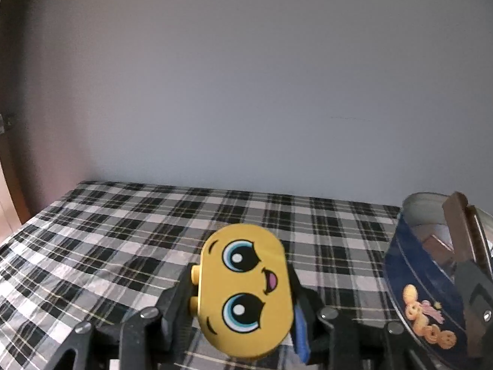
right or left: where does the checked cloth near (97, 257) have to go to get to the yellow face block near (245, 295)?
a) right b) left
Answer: a
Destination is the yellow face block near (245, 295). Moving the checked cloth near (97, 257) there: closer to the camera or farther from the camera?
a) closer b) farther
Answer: a
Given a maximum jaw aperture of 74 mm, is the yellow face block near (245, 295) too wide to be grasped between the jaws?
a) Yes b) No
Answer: b
